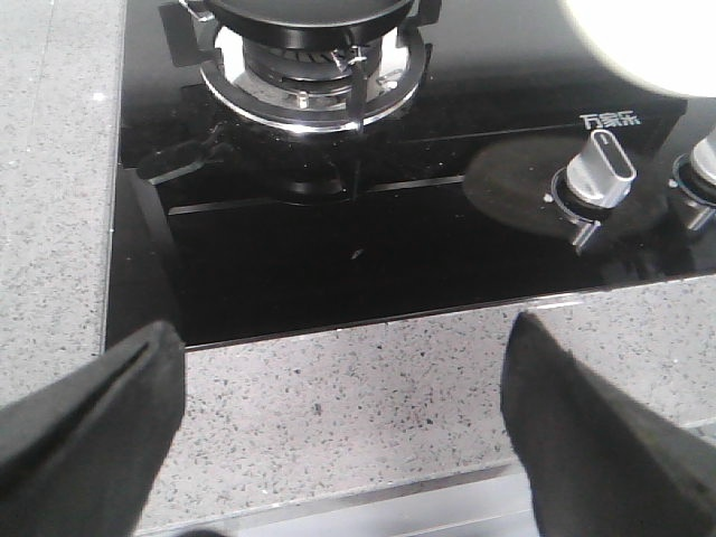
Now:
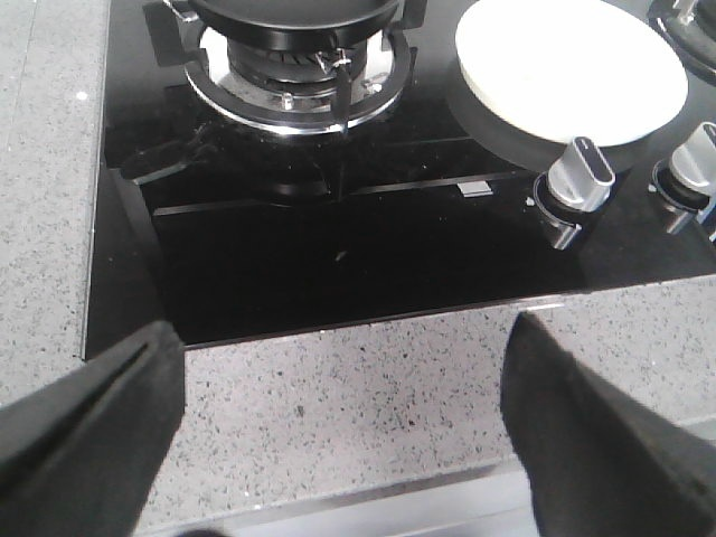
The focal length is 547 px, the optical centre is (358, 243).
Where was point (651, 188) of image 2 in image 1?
[672, 183]
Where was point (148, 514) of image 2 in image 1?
[167, 511]
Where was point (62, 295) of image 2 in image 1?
[81, 295]
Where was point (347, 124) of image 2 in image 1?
[362, 122]
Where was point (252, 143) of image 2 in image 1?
[268, 142]
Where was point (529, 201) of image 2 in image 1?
[547, 198]
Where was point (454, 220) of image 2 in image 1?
[471, 218]
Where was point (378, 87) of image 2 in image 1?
[393, 84]
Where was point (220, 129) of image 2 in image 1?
[236, 128]
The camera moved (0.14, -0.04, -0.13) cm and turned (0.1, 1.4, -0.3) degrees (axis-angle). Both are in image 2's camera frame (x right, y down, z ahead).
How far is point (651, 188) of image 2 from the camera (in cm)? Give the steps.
Same point in image 1: (672, 183)
Lens distortion: small
Without the rotation = (672, 183) rotated by (-0.1, -1.4, 0.3) degrees = (655, 186)
Parallax in x = 655 - 651 = 4 px, too small to triangulate
Estimated depth ~ 39.4 cm
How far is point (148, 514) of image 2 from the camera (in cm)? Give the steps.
Same point in image 1: (167, 511)
Lens distortion: small
Without the rotation = (167, 511) rotated by (-0.1, -1.4, 0.3) degrees = (150, 514)
Parallax in x = 150 - 148 = 2 px, too small to triangulate
Estimated depth ~ 25.4 cm
